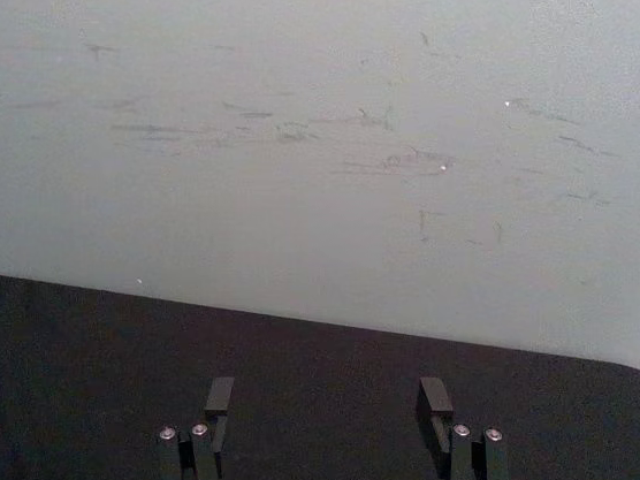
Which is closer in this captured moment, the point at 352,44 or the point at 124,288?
the point at 352,44

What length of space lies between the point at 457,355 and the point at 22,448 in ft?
1.05

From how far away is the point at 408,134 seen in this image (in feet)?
1.14

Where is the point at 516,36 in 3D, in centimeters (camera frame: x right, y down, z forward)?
(13.3, -13.8, 31.1)

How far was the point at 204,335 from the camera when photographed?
37.7 cm

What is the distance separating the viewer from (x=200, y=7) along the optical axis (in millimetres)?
328

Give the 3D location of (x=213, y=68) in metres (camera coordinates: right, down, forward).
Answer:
(-0.081, -0.131, 0.345)

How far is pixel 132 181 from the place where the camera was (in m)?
0.39

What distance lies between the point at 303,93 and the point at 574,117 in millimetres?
196

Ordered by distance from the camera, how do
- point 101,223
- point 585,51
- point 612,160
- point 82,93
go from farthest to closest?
point 101,223 → point 82,93 → point 612,160 → point 585,51

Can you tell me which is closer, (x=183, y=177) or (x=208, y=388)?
(x=208, y=388)

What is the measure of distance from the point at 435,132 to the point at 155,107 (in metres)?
0.22

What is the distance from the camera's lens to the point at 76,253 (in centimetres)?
42.6

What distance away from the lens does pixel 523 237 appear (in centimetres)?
36.7

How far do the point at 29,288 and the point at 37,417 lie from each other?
173 mm

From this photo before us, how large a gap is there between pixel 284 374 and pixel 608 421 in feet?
0.79

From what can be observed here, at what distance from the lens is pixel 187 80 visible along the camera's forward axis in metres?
0.35

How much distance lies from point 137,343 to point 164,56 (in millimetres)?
226

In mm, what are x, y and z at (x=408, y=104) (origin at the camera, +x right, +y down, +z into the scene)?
(65, -100, 338)

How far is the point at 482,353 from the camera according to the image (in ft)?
1.27

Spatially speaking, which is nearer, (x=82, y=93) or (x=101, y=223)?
(x=82, y=93)

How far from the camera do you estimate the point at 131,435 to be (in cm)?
28.3

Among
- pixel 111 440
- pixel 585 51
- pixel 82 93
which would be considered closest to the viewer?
pixel 111 440
